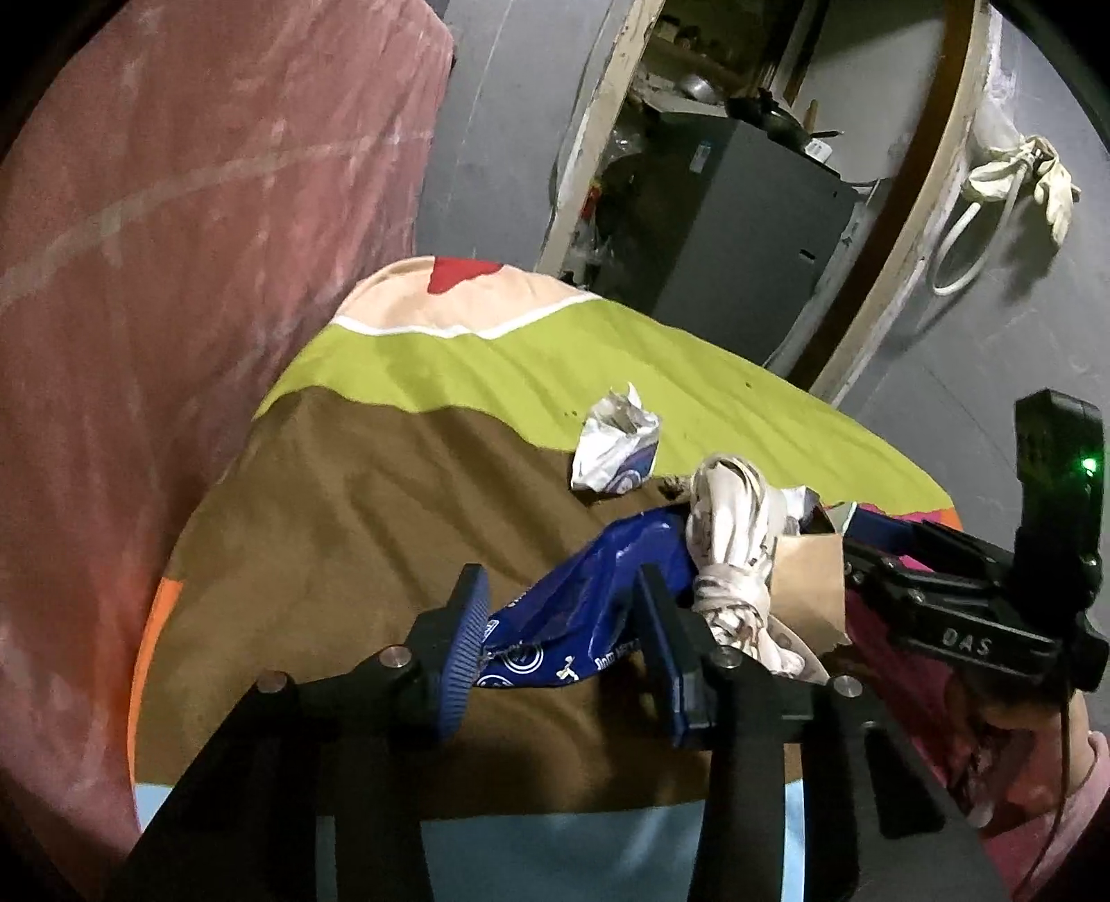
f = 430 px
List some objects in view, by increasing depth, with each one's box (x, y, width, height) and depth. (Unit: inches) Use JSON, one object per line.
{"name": "blue plastic wrapper", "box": [475, 504, 221, 184], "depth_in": 3.9}
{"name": "bundled white cable", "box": [686, 454, 119, 223], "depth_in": 4.6}
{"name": "crumpled white wrapper", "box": [570, 383, 91, 112], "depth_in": 6.3}
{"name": "dark gray refrigerator", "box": [592, 114, 267, 251], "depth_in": 35.2}

